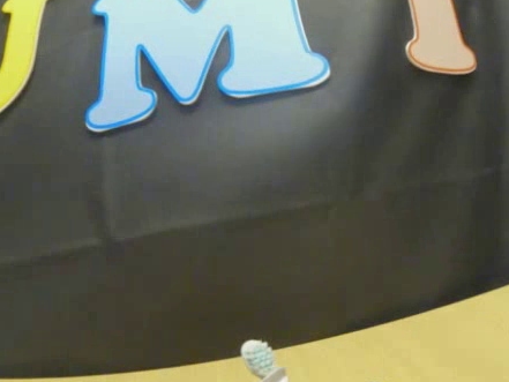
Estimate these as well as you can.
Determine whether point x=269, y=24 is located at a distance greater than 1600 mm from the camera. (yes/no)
No.
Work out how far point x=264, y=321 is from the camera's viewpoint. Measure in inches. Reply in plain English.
In camera coordinates, point x=264, y=321 has a depth of 23.8 in.
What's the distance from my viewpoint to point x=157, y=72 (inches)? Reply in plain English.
From where the picture was taken, point x=157, y=72 is about 24.9 in away.
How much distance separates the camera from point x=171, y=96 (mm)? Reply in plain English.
The distance between the lens and point x=171, y=96 is 632 mm.
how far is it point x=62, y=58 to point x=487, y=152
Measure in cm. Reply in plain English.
The actual distance between point x=62, y=58 and point x=487, y=152 is close to 89.3 cm.
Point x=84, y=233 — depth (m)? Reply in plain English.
Seen from the camera, point x=84, y=233 lies at a depth of 0.596 m.
